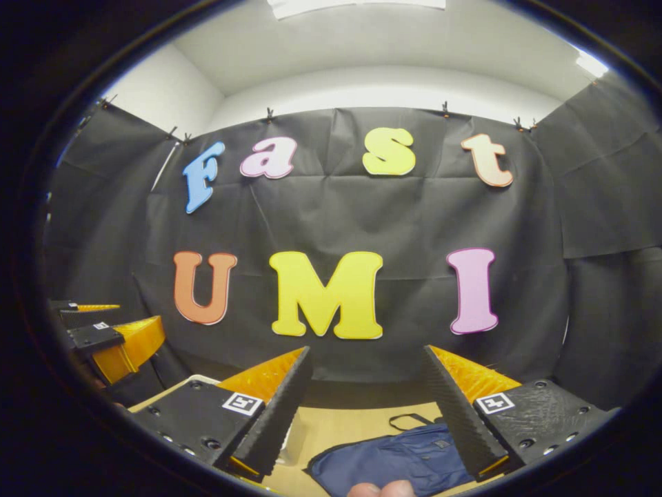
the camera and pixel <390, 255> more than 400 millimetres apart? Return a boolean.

true

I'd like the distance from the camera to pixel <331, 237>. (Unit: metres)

Pixel <331, 237> sits about 0.715 metres away.

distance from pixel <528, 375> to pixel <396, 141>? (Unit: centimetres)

Straight line: 119.9 centimetres.

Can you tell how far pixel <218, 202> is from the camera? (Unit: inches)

Around 33.3 inches.

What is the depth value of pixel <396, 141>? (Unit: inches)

Approximately 31.7 inches.

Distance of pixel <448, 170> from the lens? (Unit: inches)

About 28.4 inches from the camera.

